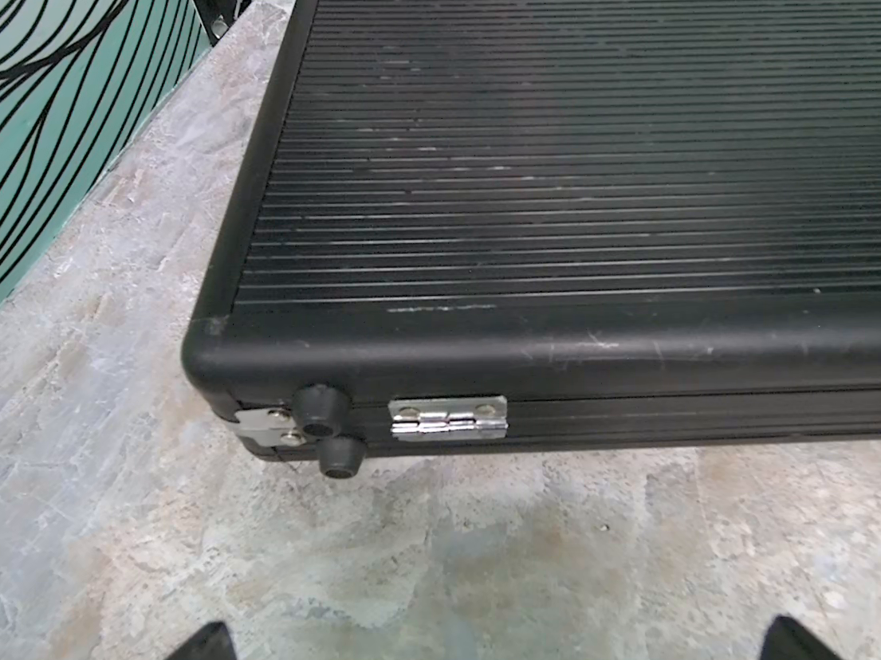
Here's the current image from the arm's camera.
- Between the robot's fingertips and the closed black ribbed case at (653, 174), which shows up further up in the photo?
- The closed black ribbed case at (653, 174).
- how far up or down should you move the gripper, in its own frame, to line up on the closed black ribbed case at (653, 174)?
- Up: 5.0cm.
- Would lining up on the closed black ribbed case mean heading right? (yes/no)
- Yes.
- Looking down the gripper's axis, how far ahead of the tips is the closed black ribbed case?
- 11.8cm.
